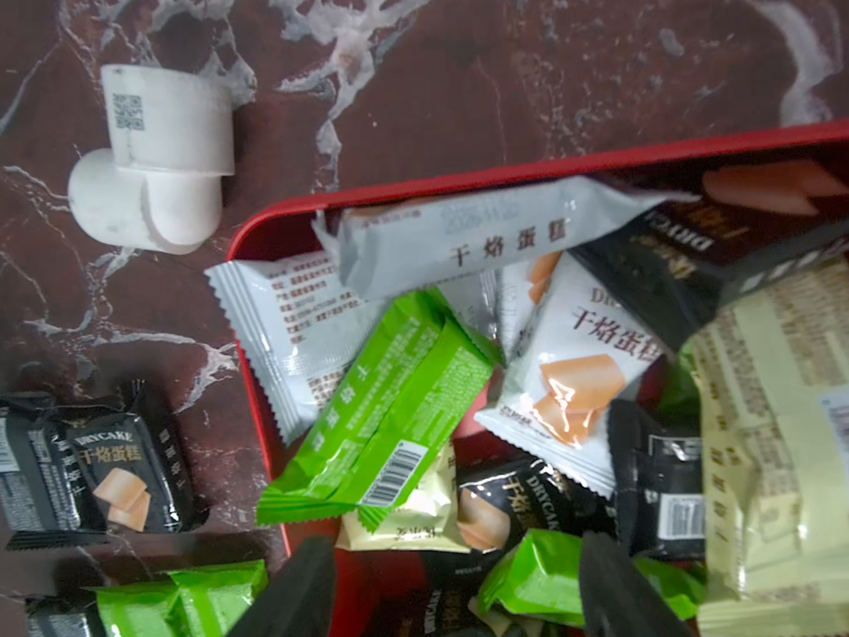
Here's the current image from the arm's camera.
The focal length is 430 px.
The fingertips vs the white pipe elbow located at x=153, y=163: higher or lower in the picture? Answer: lower
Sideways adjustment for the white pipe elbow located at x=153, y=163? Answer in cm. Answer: 10 centimetres left
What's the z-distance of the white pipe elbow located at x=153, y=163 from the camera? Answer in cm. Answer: ~14 centimetres
